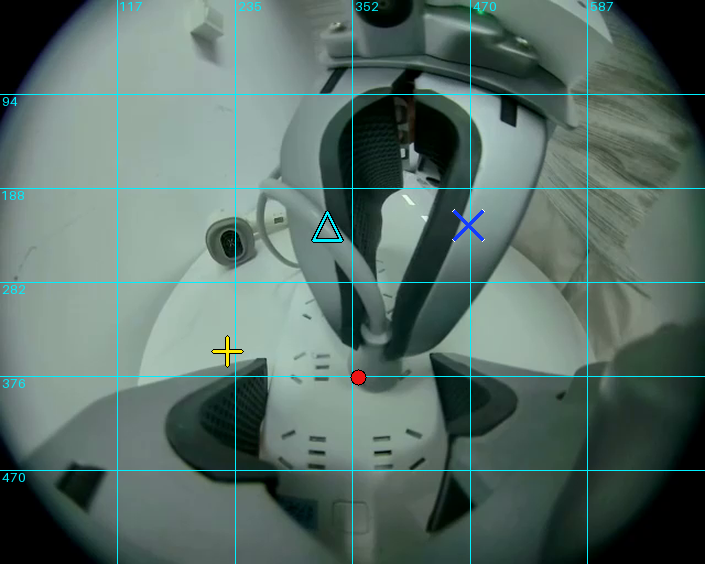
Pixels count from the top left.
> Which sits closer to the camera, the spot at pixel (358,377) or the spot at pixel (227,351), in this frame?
The spot at pixel (358,377).
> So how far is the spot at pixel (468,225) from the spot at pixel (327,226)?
45mm.
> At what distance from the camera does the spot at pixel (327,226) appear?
54mm.
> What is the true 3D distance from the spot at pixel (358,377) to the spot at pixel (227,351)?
126mm.
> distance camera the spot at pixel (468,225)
43mm.
